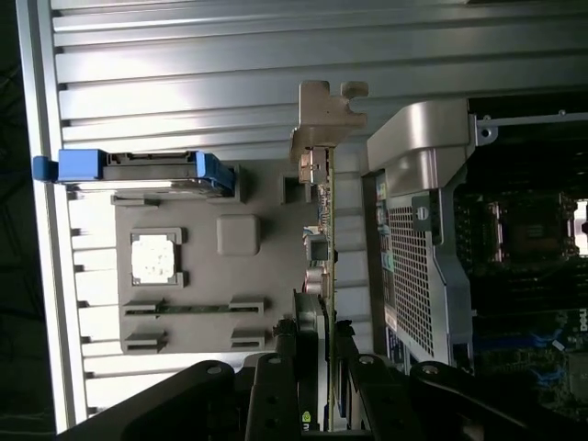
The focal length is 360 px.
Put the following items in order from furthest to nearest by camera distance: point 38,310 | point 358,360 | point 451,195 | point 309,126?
point 38,310 → point 451,195 → point 309,126 → point 358,360

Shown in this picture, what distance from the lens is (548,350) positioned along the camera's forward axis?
0.39 metres

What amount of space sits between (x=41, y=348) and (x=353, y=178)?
4.626ft

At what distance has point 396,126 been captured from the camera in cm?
25.4

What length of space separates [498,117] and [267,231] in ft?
0.79

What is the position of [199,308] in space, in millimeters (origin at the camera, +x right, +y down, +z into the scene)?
(-98, 88, 381)

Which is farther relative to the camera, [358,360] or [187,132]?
[187,132]

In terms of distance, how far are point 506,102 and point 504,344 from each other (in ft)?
0.89

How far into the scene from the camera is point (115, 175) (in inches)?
9.51

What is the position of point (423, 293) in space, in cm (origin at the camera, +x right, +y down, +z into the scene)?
(9.8, 5.1, 27.1)

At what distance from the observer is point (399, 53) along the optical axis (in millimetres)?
396

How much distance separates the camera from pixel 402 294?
0.32 meters

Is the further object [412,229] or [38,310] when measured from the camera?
[38,310]

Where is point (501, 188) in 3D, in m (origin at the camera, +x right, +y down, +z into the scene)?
(0.221, -0.038, 0.380)

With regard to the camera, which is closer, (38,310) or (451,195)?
(451,195)

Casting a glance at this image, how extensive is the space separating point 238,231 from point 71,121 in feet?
0.93

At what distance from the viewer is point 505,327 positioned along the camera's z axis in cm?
38.1

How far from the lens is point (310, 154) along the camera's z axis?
0.15m

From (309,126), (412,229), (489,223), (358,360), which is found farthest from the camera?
(489,223)

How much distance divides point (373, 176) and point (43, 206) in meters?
0.36

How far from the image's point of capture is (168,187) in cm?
25.2

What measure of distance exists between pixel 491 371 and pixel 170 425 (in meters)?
0.40

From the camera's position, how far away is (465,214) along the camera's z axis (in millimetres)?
381
